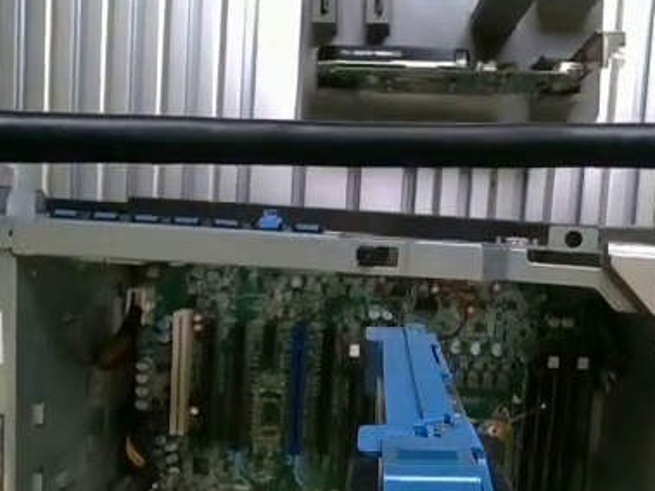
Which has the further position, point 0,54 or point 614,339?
point 0,54

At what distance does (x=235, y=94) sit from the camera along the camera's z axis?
0.491 meters

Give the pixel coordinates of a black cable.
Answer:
(374,142)

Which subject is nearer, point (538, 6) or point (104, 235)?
point (104, 235)

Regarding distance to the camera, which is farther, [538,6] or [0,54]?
[0,54]

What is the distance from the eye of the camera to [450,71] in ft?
1.332

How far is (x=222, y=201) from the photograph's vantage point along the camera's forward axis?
0.491 m

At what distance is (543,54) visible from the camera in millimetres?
472

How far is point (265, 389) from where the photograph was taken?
48.2 centimetres

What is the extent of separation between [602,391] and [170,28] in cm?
39.5

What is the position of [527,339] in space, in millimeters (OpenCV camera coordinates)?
(142, 67, 469)

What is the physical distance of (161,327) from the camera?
47.8cm

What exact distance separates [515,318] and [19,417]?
31.5 centimetres

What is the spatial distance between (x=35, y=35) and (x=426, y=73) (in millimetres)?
280

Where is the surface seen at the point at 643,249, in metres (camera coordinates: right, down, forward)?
(0.155, 0.002, 0.323)

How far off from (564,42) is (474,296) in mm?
188

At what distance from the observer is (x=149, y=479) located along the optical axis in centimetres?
44.3

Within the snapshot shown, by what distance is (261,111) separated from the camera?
0.489 m
